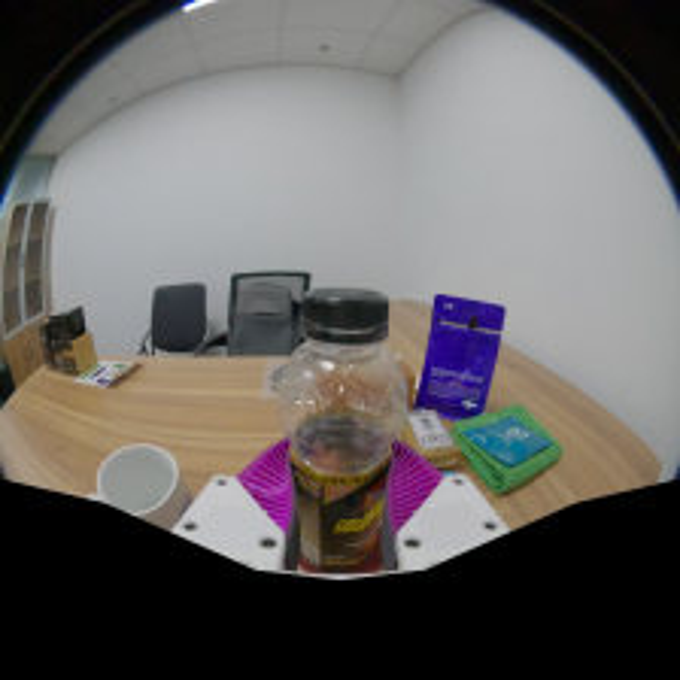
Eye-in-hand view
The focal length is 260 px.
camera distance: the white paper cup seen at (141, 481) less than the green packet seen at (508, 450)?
Yes.

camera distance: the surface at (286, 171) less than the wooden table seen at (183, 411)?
No.

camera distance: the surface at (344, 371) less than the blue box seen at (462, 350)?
Yes.

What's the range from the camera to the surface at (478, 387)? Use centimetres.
38.3

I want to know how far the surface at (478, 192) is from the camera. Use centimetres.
87.3

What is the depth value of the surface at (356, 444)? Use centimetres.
10.8

